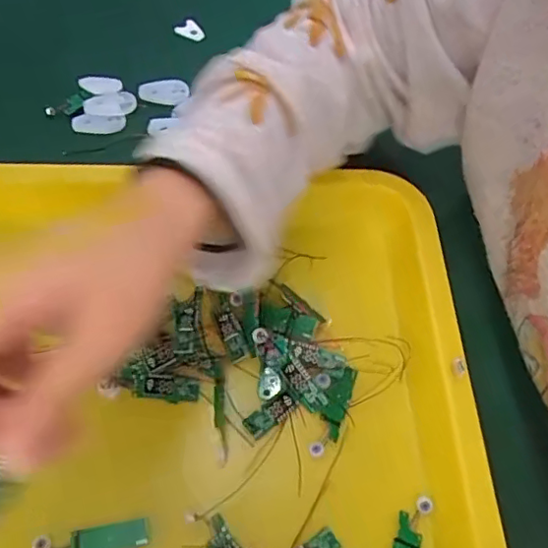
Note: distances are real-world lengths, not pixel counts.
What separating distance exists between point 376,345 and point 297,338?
4.3cm

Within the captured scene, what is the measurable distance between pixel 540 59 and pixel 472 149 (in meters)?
0.070

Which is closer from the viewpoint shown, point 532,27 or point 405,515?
point 532,27

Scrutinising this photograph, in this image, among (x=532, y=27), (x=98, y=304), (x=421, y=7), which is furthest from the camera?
(x=421, y=7)

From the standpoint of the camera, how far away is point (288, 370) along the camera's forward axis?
0.305m

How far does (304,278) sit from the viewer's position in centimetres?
35.4

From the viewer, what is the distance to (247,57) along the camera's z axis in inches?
11.55

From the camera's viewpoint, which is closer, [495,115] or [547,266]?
[547,266]

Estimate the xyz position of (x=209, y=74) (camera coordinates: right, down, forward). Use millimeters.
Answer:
(-34, -105, 299)

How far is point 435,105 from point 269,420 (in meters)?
0.189

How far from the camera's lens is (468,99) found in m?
0.289

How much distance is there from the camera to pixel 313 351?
313mm

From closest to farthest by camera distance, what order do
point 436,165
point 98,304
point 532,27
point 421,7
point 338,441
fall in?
1. point 98,304
2. point 532,27
3. point 421,7
4. point 338,441
5. point 436,165

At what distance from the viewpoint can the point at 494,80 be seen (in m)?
0.268

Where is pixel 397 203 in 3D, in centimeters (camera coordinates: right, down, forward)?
(7.6, -4.4, 35.0)

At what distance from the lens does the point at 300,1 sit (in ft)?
1.075

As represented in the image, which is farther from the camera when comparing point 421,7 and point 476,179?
point 476,179

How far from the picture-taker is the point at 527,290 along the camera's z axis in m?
0.277

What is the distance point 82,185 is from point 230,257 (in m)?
0.125

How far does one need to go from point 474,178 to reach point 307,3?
137mm

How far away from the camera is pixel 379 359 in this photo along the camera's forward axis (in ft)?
1.021

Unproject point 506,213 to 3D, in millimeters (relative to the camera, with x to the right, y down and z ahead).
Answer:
(127, -33, 311)

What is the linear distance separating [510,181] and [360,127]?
0.288 feet
